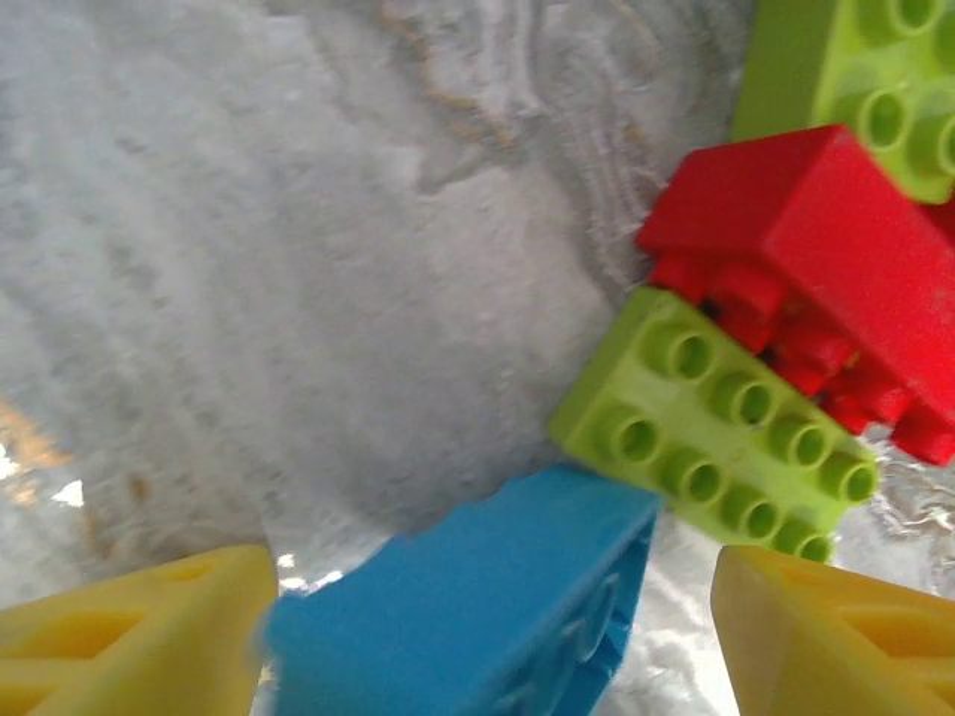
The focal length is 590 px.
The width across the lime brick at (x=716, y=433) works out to 0.030 m.
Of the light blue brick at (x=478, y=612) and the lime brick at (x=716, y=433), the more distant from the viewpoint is the lime brick.
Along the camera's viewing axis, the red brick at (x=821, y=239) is 0.076 m out.
